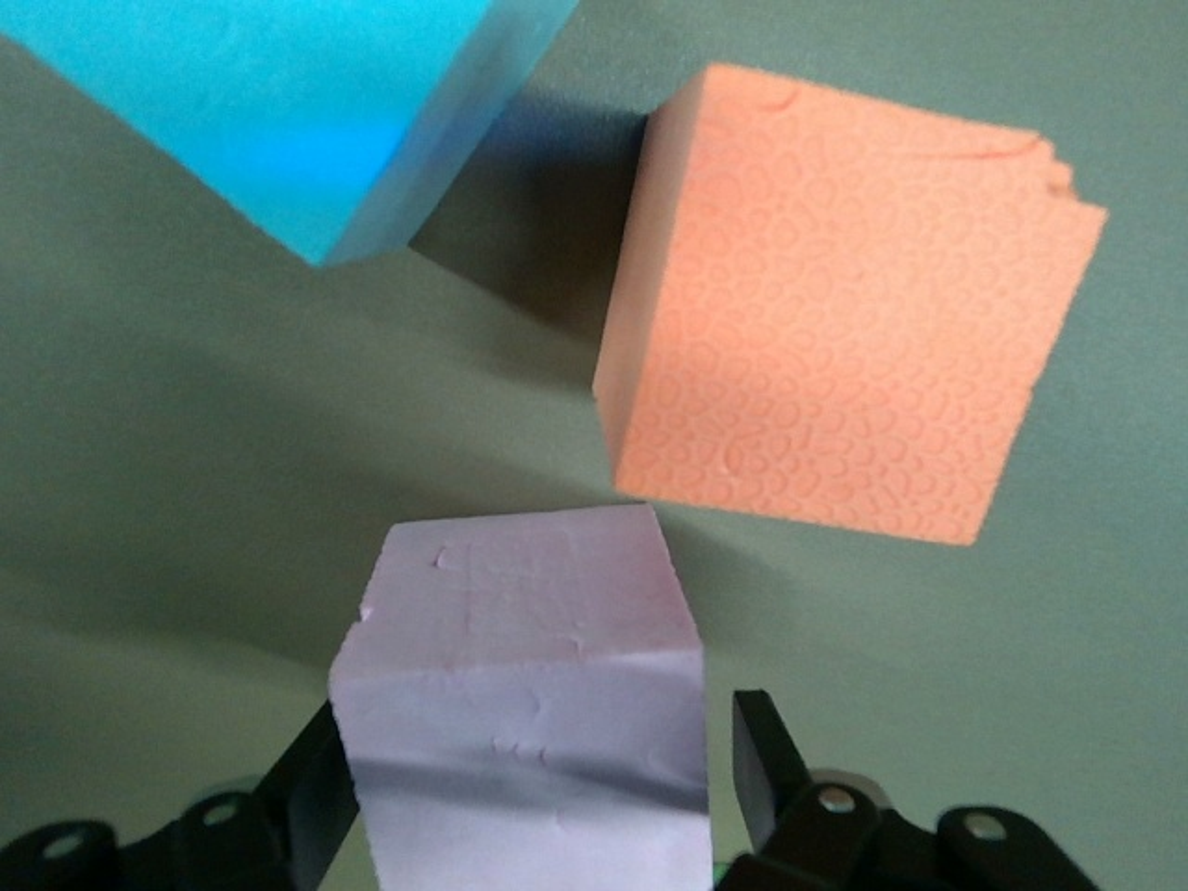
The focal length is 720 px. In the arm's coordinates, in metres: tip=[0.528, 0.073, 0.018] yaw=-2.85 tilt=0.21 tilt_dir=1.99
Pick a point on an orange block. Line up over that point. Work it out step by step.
Orange block: pixel (851, 270)
Spot straight below the gripper: (551, 709)
Gap right in the picture ~ 0.044 m
Gap up in the picture ~ 0.101 m
Picture right, in the arm's axes = (cos(yaw), sin(yaw)) = (cos(-2.85), sin(-2.85)) = (-0.958, -0.287)
Picture up, in the arm's axes = (-sin(yaw), cos(yaw)) = (0.287, -0.958)
Move = gap right * picture right + gap up * picture up = 0.044 * (-0.958, -0.287) + 0.101 * (0.287, -0.958) = (-0.013, -0.109) m
Goal = tip + move = (0.528, 0.073) + (-0.013, -0.109) = (0.515, -0.036) m
Distance to move = sqrt((-0.013)**2 + (-0.109)**2) = 0.110 m
Already lined up (within 0.02 m)? 0.110 >= 0.02, so no
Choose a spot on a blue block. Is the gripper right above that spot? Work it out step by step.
Blue block: pixel (331, 116)
Spot straight below the gripper: (551, 709)
Gap right in the picture ~ -0.024 m
Gap up in the picture ~ 0.121 m
Picture right, in the arm's axes = (cos(yaw), sin(yaw)) = (cos(-2.85), sin(-2.85)) = (-0.958, -0.287)
Picture up, in the arm's axes = (-sin(yaw), cos(yaw)) = (0.287, -0.958)
Move = gap right * picture right + gap up * picture up = -0.024 * (-0.958, -0.287) + 0.121 * (0.287, -0.958) = (0.058, -0.109) m
Goal = tip + move = (0.528, 0.073) + (0.058, -0.109) = (0.586, -0.036) m
Distance to move = sqrt(0.058**2 + (-0.109)**2) = 0.123 m
Lined up (within 0.02 m)? 0.123 >= 0.02, so no
